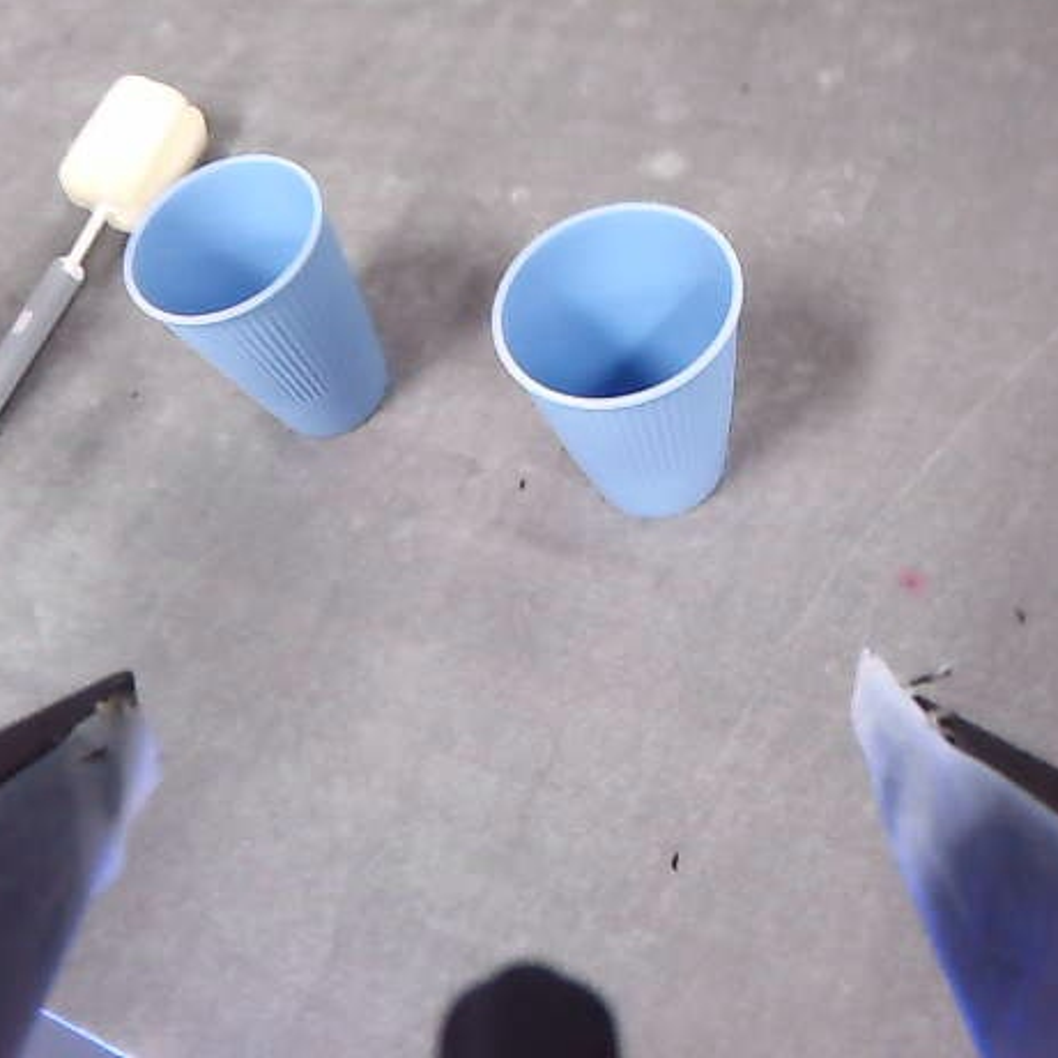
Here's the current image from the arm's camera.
Suppose a half-photo thumbnail must include the cup. Which half, left or right, should it show? left
To retreat from the cup, should a gripper at the image's centre head left or right in the picture? right
